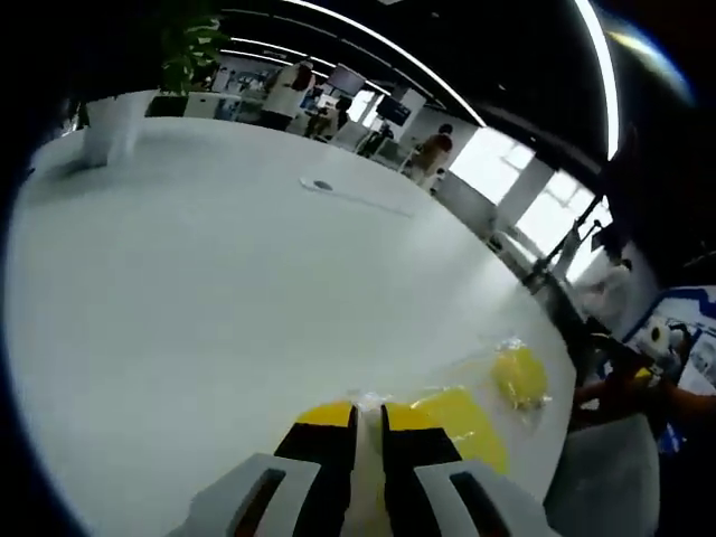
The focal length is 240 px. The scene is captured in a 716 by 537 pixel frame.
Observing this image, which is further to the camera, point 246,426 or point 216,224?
point 216,224

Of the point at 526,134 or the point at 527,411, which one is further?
the point at 526,134

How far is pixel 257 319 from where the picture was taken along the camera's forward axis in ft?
0.527

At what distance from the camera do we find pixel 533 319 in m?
0.515

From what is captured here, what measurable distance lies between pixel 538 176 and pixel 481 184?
53.28 inches

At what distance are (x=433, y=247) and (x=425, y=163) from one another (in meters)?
3.251

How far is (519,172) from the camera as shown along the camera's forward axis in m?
3.755

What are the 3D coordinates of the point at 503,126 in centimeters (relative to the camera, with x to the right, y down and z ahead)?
(302.9, -376.1, 374.5)

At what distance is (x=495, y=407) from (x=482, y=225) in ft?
4.861

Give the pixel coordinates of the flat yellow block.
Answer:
(453,420)

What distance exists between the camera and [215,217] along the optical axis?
0.689 ft

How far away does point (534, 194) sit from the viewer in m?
3.600

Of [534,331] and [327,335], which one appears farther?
[534,331]

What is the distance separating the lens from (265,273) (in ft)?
0.642

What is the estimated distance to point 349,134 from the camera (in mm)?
2208

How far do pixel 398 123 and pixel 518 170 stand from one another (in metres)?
2.788

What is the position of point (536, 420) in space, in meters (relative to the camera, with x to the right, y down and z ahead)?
(0.225, 0.172, 0.227)

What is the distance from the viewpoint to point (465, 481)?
4.8 centimetres
